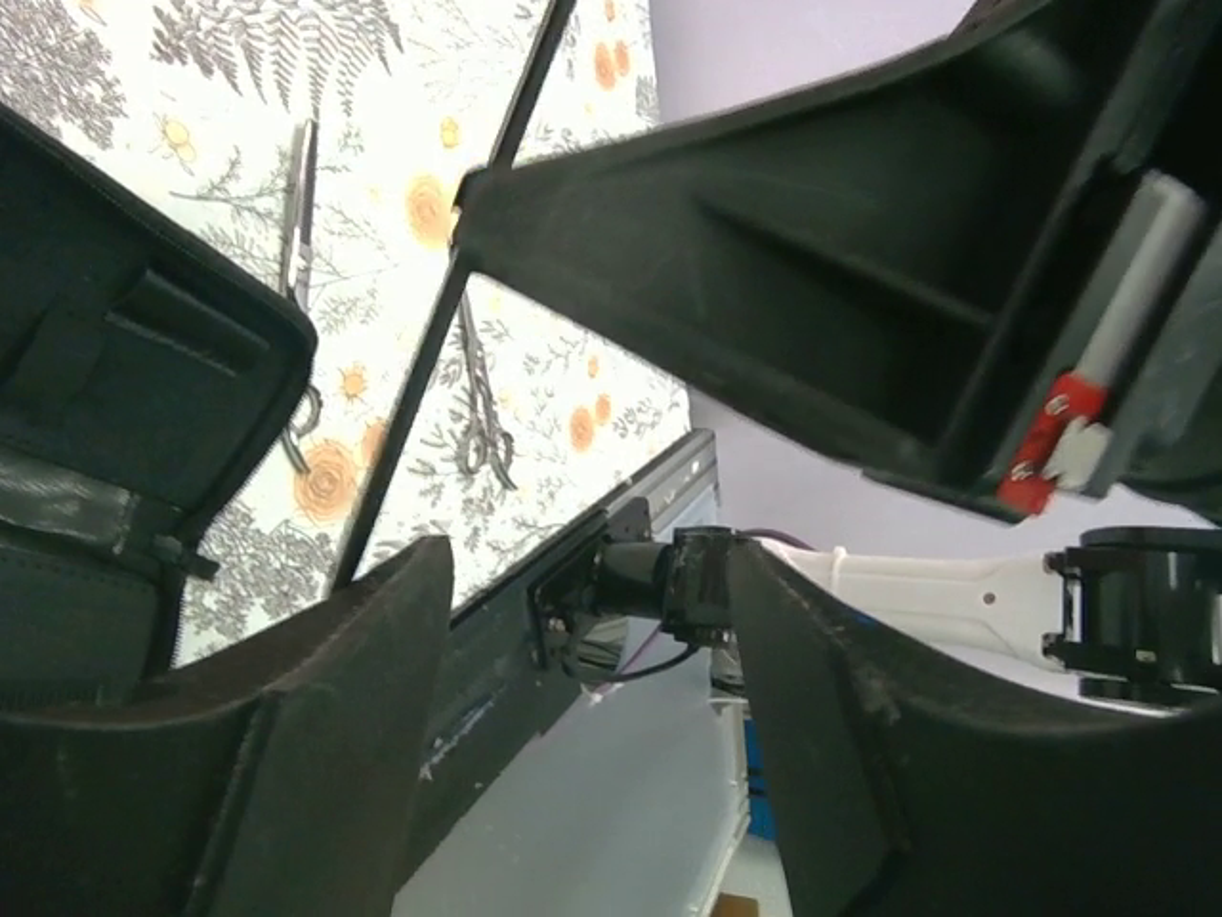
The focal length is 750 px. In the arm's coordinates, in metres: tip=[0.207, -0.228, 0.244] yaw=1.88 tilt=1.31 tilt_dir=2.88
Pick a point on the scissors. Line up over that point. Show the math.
Scissors: at (298, 234)
Spot straight below the gripper: (14, 536)
Offset right in the image ≈ 0.108 m
Offset up in the image ≈ 0.139 m
Image right, in the arm's axes = (cos(yaw), sin(yaw)) = (cos(1.88), sin(1.88)) = (-0.304, 0.953)
Image up, in the arm's axes = (-sin(yaw), cos(yaw)) = (-0.953, -0.304)
Move = offset right · image right + offset up · image up = 0.108 · (-0.304, 0.953) + 0.139 · (-0.953, -0.304) = (-0.165, 0.061) m
Target = tip + move = (0.207, -0.228) + (-0.165, 0.061) = (0.042, -0.167) m
Length of the move = √((-0.165)² + 0.061²) = 0.176 m
Lined up to begin with (within 0.02 m)? 0.176 ≥ 0.02, so no
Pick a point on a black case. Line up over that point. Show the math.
Black case: at (155, 367)
Spot straight below the gripper: (14, 536)
Offset right in the image ≈ 0.032 m
Offset up in the image ≈ 0.060 m
Image right, in the arm's axes = (cos(yaw), sin(yaw)) = (cos(1.88), sin(1.88)) = (-0.304, 0.953)
Image up, in the arm's axes = (-sin(yaw), cos(yaw)) = (-0.953, -0.304)
Move = offset right · image right + offset up · image up = 0.032 · (-0.304, 0.953) + 0.060 · (-0.953, -0.304) = (-0.067, 0.012) m
Target = tip + move = (0.207, -0.228) + (-0.067, 0.012) = (0.140, -0.216) m
Length of the move = √((-0.067)² + 0.012²) = 0.068 m
Lined up to begin with (within 0.02 m)? 0.068 ≥ 0.02, so no
